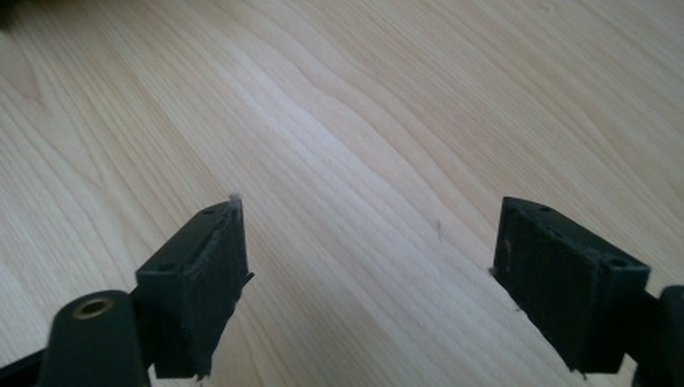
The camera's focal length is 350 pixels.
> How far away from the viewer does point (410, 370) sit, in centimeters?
Somewhere near 14.8 cm.
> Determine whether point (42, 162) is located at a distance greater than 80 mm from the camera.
yes
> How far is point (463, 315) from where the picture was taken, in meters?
0.161 m or so.
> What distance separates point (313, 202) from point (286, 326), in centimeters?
About 5.6 cm.
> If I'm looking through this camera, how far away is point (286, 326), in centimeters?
14.5 cm or so.
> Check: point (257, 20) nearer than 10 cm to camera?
no
